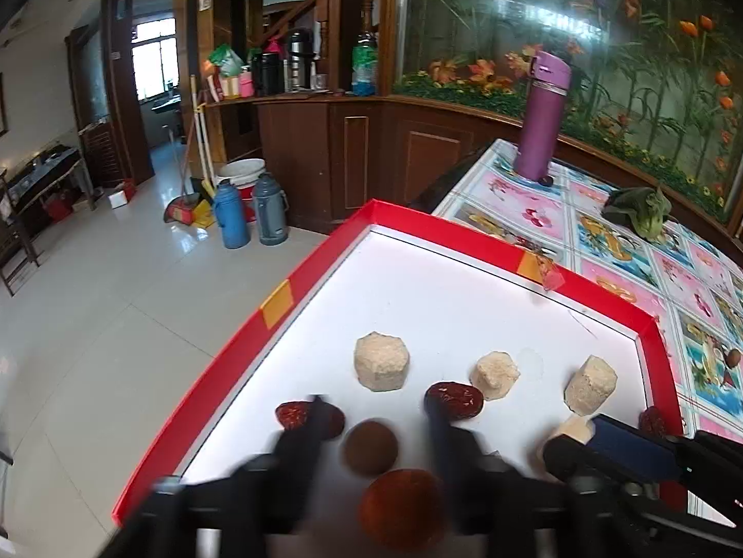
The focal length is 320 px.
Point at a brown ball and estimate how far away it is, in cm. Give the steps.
Pixel: (371, 447)
Opposite edges: (345, 437), (396, 460)
Size in pixels = sqrt((396 - 345)**2 + (460 - 437)**2) = 56 px
Physical size ~ 2.5 cm
Depth = focal length * physical size / size in pixels = 320 * 2.5 / 56 = 14.3 cm
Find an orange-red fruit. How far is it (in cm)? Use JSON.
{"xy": [403, 508], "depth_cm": 9.4}
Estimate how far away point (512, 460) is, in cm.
13.5
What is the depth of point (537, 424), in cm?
14.9
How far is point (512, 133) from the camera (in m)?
1.005
